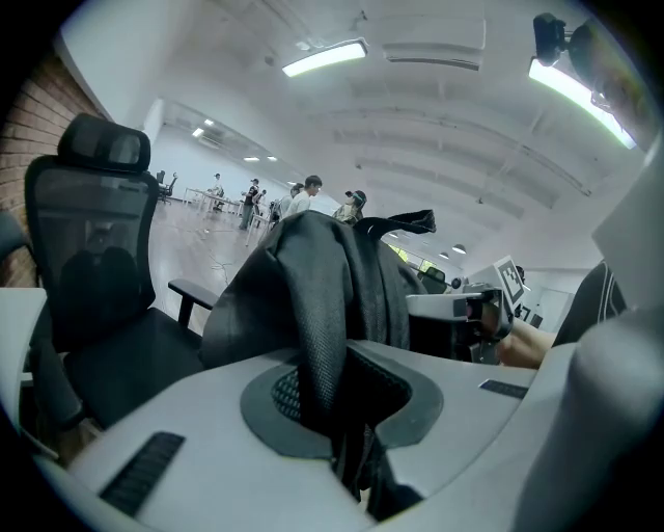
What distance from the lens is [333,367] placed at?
84mm

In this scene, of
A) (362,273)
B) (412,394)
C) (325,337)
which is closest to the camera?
(412,394)

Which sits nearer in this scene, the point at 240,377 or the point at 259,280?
the point at 240,377

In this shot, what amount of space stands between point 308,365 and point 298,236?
0.278ft

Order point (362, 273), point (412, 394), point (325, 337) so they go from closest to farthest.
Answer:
point (412, 394) → point (325, 337) → point (362, 273)

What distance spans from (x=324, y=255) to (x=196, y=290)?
0.66 metres

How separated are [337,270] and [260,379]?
7.9 cm

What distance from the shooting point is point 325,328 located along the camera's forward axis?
3.56 inches

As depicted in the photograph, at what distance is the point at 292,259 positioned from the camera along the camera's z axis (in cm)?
10.3

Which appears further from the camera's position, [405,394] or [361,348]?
[361,348]

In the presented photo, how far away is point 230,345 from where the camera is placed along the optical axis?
103 millimetres

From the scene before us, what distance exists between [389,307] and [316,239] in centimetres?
7.7

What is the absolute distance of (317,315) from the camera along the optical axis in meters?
0.09

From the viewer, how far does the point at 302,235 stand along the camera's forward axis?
111mm

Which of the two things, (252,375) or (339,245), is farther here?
(339,245)

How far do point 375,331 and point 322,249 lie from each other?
0.07 metres

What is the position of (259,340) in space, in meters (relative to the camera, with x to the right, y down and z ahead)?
(-0.054, 0.056, 0.104)

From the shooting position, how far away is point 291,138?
274.4cm

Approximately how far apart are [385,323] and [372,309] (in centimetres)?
1.8

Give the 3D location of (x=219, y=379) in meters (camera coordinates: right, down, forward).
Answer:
(-0.050, 0.051, 0.052)

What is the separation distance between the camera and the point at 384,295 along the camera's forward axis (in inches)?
4.74

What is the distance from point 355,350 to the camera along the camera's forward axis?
0.284ft

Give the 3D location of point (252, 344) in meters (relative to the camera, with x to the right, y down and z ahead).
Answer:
(-0.060, 0.060, 0.103)
